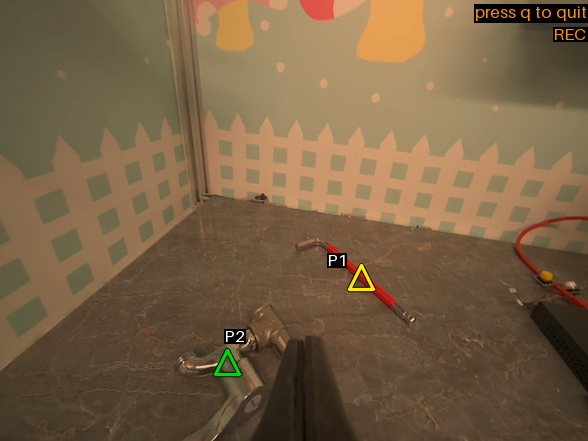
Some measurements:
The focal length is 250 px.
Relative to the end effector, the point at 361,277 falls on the right.
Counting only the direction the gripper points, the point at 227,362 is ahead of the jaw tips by 7 cm.
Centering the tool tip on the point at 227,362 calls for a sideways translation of 6 cm to the left.
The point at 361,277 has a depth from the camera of 34 cm.
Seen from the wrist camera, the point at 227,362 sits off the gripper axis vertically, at 11 cm down.
